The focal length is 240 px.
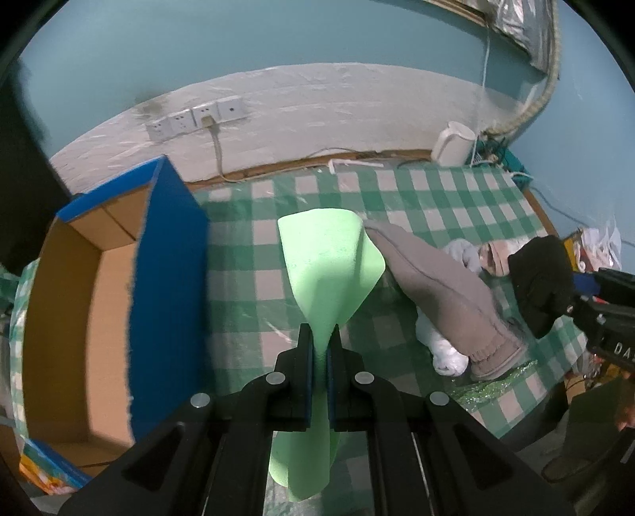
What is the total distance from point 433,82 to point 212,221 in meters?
0.897

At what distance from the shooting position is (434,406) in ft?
0.205

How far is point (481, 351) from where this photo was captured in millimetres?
166

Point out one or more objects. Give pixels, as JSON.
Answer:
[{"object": "teal wall", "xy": [277, 35]}]

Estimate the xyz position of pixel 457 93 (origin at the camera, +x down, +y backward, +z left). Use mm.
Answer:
(-686, -655, -560)

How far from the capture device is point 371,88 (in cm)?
64.1

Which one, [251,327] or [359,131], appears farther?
[359,131]

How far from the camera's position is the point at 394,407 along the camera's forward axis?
65 mm

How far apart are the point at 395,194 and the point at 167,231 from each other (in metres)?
0.295

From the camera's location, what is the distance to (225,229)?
0.280 m

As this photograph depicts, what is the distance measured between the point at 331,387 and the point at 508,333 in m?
0.186

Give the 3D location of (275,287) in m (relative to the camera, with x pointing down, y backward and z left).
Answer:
(0.021, -0.258, 0.044)

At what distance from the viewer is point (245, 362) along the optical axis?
0.695ft

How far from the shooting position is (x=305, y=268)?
0.463 feet

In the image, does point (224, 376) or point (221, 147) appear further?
point (221, 147)

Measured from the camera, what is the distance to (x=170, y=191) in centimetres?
18.6

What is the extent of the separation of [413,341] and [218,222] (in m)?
0.267

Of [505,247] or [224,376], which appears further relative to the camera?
[505,247]
